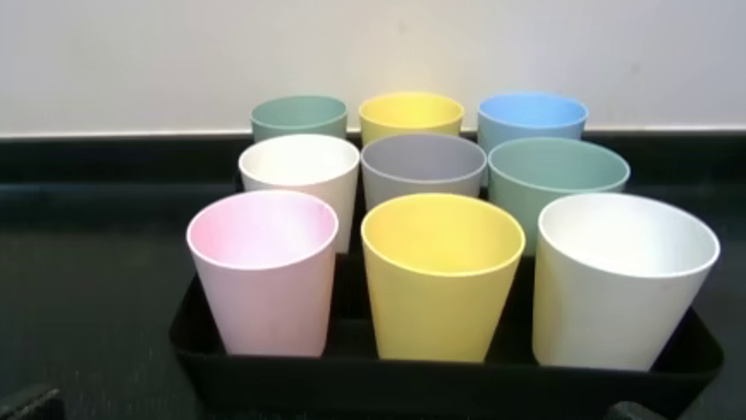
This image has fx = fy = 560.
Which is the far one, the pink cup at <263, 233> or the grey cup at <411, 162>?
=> the grey cup
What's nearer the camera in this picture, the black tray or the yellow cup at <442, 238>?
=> the black tray
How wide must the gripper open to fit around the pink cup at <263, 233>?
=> ~6 centimetres
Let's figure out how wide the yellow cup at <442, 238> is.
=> ~6 centimetres
